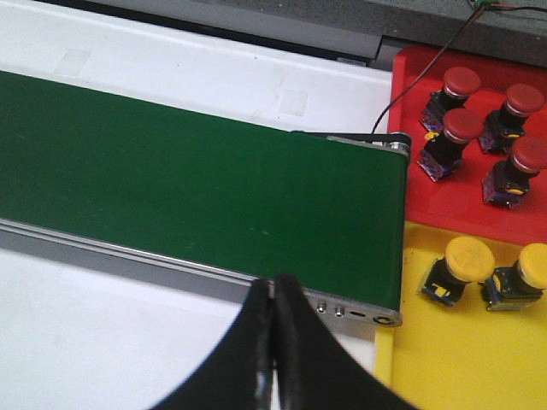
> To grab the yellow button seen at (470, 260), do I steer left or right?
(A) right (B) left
(A)
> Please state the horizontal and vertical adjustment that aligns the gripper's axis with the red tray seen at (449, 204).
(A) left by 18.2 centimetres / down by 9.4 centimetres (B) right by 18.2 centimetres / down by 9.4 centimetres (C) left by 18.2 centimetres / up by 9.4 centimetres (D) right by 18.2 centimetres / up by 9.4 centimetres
(B)
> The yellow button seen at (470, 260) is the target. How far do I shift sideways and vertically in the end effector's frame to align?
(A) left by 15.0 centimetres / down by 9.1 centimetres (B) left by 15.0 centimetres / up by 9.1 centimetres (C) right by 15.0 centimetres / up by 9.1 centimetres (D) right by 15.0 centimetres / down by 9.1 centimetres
(D)
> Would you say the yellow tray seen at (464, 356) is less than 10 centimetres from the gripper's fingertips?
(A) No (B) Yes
(A)
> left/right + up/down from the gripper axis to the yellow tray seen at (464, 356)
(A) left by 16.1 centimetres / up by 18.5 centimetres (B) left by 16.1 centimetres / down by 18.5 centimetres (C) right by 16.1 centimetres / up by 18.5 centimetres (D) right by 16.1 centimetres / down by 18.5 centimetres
(D)
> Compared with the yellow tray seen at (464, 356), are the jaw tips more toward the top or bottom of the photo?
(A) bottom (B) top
(B)
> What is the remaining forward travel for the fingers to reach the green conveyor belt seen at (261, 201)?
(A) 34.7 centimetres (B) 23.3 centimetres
(B)
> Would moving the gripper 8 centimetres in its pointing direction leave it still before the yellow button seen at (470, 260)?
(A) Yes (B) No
(A)
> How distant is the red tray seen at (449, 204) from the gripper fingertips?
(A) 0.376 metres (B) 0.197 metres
(A)
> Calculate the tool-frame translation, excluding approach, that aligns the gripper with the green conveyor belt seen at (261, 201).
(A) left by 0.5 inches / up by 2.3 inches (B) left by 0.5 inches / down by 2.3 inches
(B)
